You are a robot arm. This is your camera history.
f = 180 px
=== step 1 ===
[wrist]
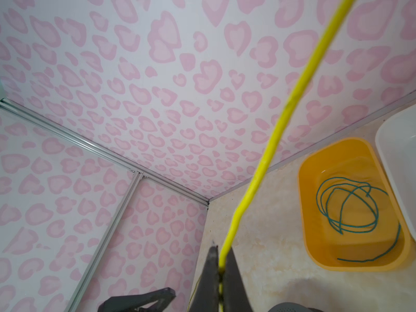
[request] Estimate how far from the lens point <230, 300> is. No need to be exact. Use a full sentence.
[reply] The scene depth at point <230, 300> is 0.06 m.
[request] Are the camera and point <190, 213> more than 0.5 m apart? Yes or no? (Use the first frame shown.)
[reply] Yes.
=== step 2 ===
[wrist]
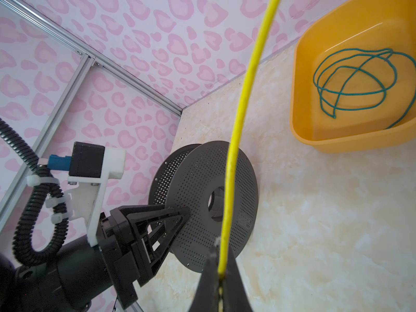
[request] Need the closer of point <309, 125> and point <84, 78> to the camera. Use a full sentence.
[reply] Of the two, point <309, 125> and point <84, 78>, the one nearest the camera is point <309, 125>.
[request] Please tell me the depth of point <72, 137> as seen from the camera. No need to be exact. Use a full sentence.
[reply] The photo places point <72, 137> at a depth of 0.66 m.
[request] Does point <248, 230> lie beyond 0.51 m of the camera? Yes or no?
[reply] No.
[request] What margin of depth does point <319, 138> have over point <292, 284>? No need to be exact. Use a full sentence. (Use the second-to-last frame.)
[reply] Point <319, 138> sits deeper in the scene than point <292, 284>, by 0.12 m.
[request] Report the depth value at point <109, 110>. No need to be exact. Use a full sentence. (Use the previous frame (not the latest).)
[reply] The camera is separated from point <109, 110> by 0.67 m.
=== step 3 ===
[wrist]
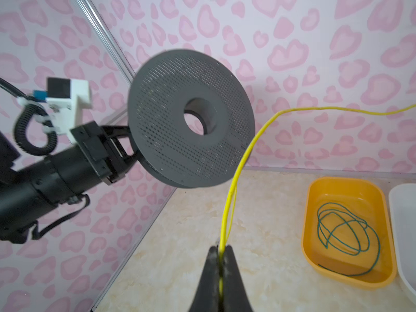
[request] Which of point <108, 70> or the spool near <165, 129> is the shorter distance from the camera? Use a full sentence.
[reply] Of point <108, 70> and the spool near <165, 129>, the shallower in depth is the spool near <165, 129>.
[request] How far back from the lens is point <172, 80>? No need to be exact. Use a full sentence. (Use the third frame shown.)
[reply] Relative to the camera, point <172, 80> sits at a depth of 0.25 m.
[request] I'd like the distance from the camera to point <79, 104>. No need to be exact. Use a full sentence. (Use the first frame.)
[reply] Point <79, 104> appears at a camera distance of 0.68 m.
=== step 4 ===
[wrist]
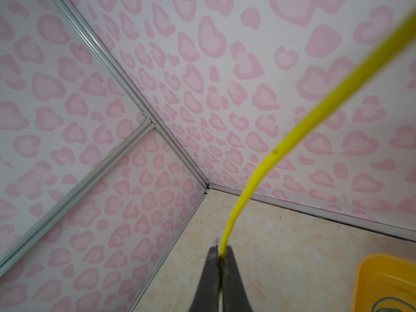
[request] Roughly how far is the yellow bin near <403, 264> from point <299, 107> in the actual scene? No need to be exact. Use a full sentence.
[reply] The 3D distance between the yellow bin near <403, 264> and point <299, 107> comes to 0.34 m.
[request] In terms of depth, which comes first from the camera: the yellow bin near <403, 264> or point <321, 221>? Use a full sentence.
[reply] Weighing the yellow bin near <403, 264> against point <321, 221> for camera distance, the nearer is the yellow bin near <403, 264>.
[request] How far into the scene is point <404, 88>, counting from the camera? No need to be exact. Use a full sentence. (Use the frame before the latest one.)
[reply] The distance between the camera and point <404, 88> comes out to 0.37 m.
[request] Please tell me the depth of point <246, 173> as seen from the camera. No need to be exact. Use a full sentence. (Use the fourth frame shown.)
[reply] From where the picture was taken, point <246, 173> is about 0.63 m away.
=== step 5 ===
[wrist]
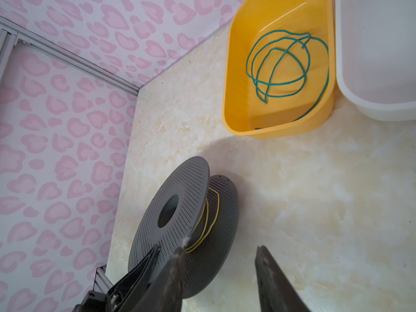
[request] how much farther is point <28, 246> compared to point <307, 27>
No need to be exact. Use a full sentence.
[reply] Relative to the camera, point <28, 246> is deeper than point <307, 27> by 0.33 m.
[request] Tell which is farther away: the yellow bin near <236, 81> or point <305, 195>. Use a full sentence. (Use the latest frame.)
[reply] Depth comparison of the yellow bin near <236, 81> and point <305, 195>: the farther is the yellow bin near <236, 81>.
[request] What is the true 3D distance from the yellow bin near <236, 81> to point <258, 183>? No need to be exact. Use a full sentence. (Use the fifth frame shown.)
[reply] Measured point to point, the yellow bin near <236, 81> and point <258, 183> are 0.18 m apart.
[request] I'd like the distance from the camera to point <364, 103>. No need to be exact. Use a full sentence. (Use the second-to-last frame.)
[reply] Point <364, 103> appears at a camera distance of 0.27 m.
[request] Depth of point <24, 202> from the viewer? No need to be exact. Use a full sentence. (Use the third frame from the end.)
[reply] Looking through the camera, point <24, 202> is about 0.20 m away.
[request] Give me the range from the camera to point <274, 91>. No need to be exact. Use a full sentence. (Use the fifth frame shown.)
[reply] Along the camera's viewing axis, point <274, 91> is 0.30 m out.
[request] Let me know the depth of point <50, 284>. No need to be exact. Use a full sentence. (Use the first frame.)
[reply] In camera coordinates, point <50, 284> has a depth of 0.62 m.
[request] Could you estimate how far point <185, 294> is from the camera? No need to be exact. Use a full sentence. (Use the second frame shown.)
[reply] In camera coordinates, point <185, 294> has a depth of 0.42 m.
